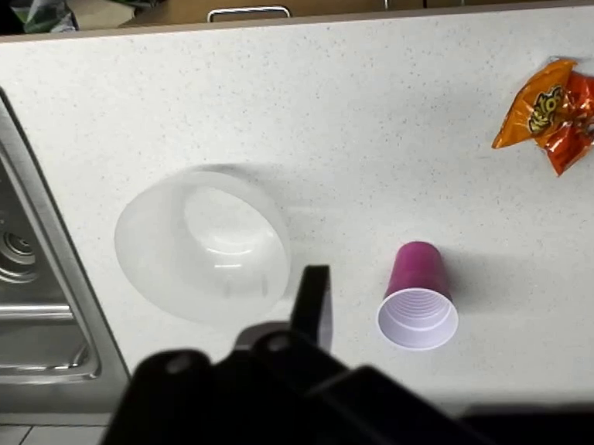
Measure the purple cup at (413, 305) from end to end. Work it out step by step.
True span: about 12.4 cm
Opposite edges: (398, 250), (425, 349)
Span in the image = sqrt((425 - 398)^2 + (349 - 250)^2) = 103 px
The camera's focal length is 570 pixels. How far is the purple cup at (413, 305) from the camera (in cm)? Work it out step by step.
Distance from the camera = focal length * true span / span in the image = 570 * 12.4 / 103 = 68.6 cm
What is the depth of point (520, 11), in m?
0.557
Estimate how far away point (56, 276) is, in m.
0.842
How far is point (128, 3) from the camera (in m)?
1.138
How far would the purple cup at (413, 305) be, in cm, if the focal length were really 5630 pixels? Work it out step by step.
Distance from the camera = focal length * true span / span in the image = 5630 * 12.4 / 103 = 677.8 cm
